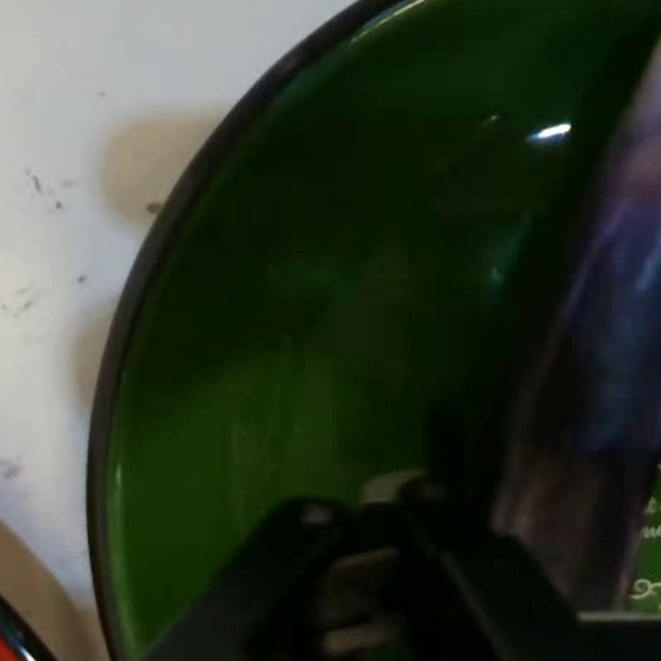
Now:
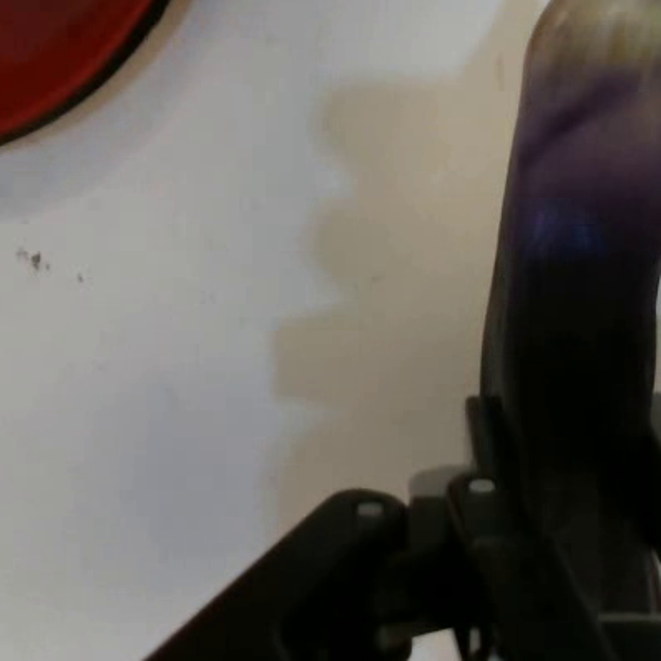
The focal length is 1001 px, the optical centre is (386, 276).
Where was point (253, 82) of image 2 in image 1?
out of view
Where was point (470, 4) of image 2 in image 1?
out of view
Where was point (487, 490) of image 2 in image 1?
on the gripper
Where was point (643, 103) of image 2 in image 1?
moved
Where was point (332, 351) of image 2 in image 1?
out of view
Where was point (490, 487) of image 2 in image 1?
on the gripper
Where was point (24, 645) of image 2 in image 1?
out of view
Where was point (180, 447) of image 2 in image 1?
out of view
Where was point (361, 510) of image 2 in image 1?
on the gripper
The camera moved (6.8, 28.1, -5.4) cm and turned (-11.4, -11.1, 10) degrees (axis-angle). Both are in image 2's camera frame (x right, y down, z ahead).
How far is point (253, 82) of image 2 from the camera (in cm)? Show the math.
Match in image 1: out of view, so can't triangulate
Depth by eye: about 34.8 cm
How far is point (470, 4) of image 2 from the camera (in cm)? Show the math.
Match in image 1: out of view, so can't triangulate
Depth by eye: about 32.9 cm
